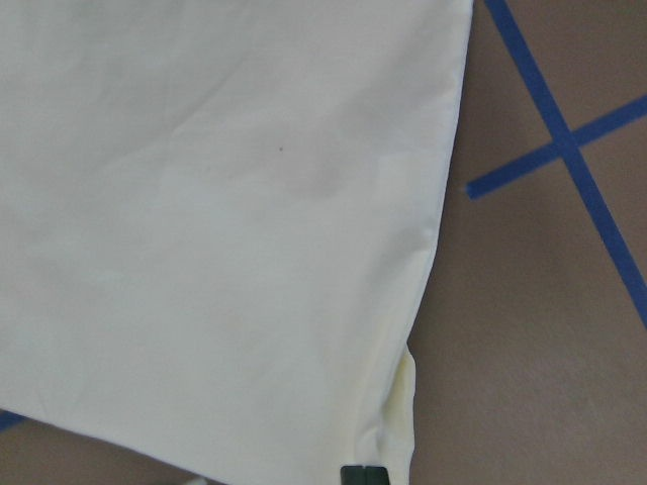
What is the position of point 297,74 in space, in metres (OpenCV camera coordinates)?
(-0.015, -0.090, 0.254)

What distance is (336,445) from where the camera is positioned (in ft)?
0.767

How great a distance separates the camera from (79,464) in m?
0.265

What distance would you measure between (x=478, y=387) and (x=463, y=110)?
15.2 centimetres

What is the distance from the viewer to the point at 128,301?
26.2 cm

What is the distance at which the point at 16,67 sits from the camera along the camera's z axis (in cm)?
26.2

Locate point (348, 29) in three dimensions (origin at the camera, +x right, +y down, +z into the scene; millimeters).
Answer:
(13, -113, 250)

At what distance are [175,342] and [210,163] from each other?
101mm

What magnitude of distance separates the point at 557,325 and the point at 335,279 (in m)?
0.124

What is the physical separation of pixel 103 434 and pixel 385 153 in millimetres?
221

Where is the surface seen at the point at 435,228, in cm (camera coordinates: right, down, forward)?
(5.7, -0.6, 23.9)

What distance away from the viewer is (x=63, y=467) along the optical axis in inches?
10.45

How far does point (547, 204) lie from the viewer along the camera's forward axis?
0.253m

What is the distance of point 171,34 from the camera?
0.258 meters

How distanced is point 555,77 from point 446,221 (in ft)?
0.318

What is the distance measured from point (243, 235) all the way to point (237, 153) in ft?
0.150

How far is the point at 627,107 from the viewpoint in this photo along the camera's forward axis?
249 mm

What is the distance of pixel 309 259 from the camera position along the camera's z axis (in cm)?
25.0
